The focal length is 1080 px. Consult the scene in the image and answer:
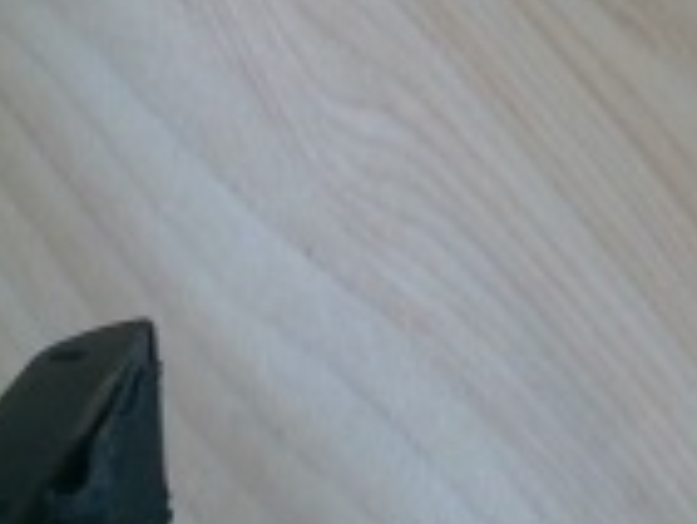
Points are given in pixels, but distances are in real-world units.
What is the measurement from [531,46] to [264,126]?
0.223ft

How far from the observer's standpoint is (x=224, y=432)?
194 millimetres

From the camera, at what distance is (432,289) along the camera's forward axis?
0.22m

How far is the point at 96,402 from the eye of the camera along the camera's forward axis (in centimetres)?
8.4

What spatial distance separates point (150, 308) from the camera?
0.20 meters

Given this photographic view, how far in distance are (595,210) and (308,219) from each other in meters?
0.06

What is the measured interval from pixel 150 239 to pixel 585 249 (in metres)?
0.09

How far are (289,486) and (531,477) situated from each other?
0.05 meters

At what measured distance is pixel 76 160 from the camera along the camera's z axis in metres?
0.21

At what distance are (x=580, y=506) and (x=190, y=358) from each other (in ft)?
0.26

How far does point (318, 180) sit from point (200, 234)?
0.090 ft

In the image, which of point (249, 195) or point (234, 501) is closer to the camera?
point (234, 501)

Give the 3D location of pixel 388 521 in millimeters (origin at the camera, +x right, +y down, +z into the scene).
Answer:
(7, 48, 195)

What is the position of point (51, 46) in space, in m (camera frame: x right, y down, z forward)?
(-0.059, -0.043, 0.218)

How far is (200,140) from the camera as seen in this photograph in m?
0.22

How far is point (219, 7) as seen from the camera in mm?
232

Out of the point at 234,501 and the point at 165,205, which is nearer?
the point at 234,501

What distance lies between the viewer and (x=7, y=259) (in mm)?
198

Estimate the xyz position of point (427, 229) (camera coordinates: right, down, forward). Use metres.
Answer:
(0.016, -0.006, 0.222)

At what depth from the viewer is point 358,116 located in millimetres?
229
